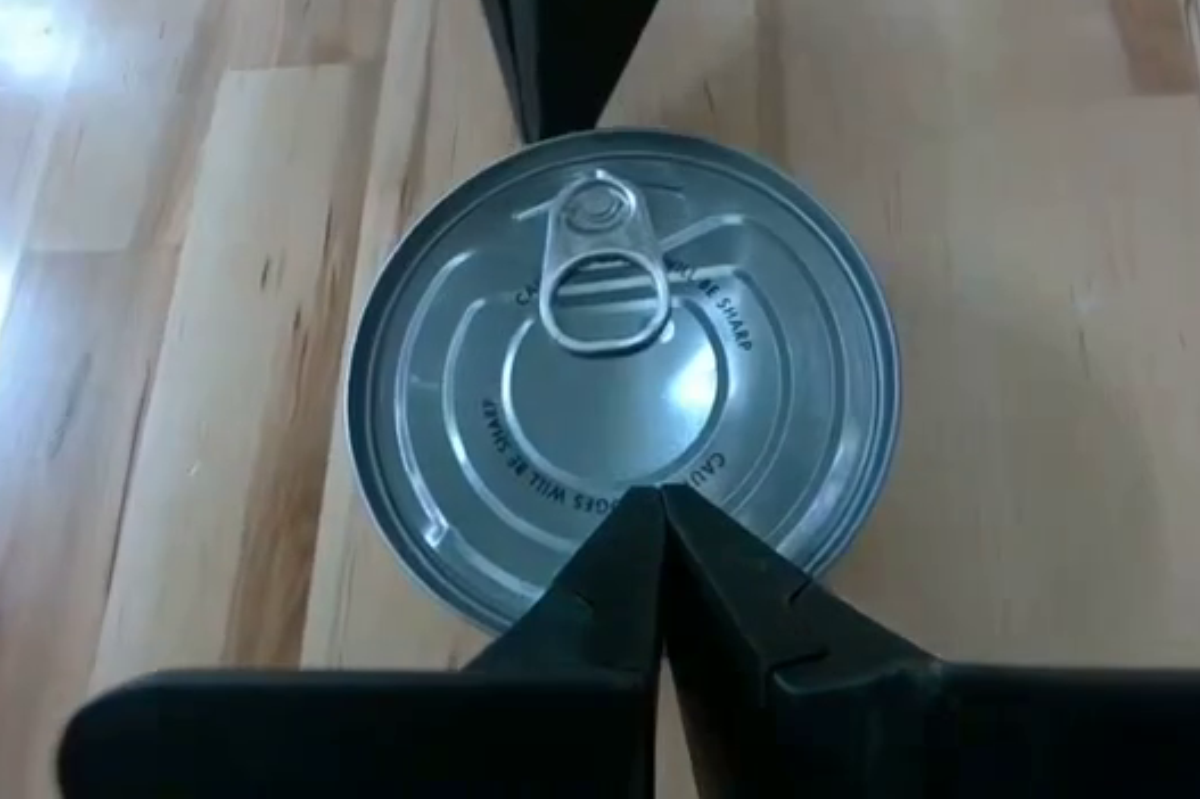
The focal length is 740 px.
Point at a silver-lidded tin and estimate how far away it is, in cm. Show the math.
Pixel: (627, 328)
Endpoints: (350, 416), (888, 319)
Span in pixels = √((888 − 350)² + (416 − 319)²) = 547 px
True span ≈ 8.4 cm
Depth = focal length × true span / span in pixels = 740 × 8.4 / 547 = 11.4 cm
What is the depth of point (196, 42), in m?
0.17
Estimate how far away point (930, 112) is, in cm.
14.1
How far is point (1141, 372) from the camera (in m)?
0.12
